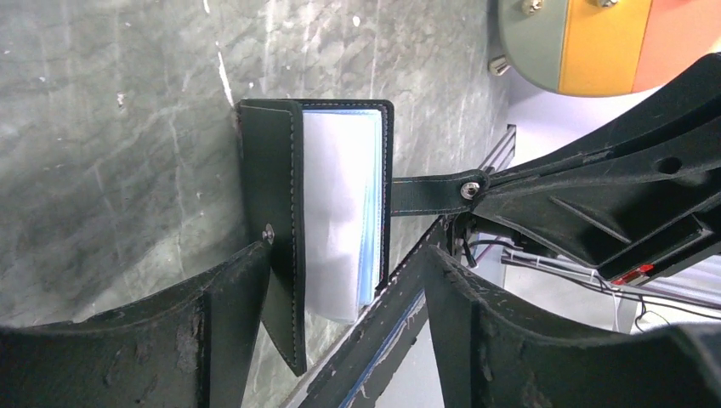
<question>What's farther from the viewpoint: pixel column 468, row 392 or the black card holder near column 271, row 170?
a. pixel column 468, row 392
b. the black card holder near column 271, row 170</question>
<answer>b.</answer>
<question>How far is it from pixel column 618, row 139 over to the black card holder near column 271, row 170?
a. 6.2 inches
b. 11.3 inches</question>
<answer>a.</answer>
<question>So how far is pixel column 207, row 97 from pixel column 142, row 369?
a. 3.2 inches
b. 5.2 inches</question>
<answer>b.</answer>
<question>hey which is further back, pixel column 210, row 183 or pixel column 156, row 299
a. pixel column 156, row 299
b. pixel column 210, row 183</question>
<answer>b.</answer>
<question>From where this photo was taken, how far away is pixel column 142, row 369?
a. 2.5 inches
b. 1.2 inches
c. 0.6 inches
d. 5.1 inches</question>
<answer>a.</answer>
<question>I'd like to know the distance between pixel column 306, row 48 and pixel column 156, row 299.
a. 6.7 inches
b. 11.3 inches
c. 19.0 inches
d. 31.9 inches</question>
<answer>a.</answer>
